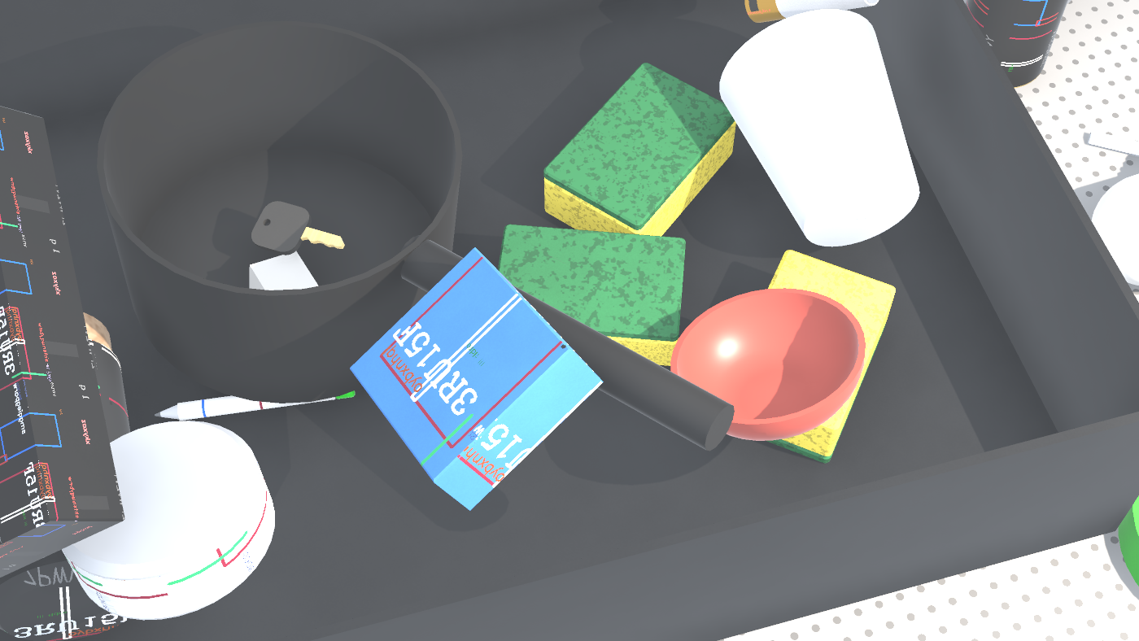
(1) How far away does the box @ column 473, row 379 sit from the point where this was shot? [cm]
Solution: around 65 centimeters
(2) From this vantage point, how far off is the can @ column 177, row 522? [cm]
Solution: around 63 centimeters
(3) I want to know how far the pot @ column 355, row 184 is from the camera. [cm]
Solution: around 85 centimeters
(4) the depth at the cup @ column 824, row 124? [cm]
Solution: around 76 centimeters
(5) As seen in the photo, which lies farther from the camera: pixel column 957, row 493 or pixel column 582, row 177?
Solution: pixel column 582, row 177
